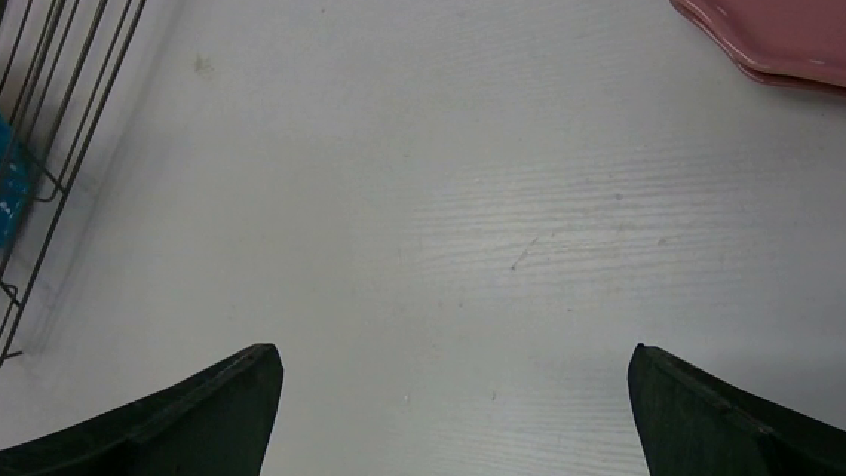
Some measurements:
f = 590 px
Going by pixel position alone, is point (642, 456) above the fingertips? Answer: No.
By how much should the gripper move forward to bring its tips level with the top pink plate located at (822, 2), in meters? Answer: 0.139 meters.
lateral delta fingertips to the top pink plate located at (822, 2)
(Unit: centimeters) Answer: Right: 13.9 centimeters.
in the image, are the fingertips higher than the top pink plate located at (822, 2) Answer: No.
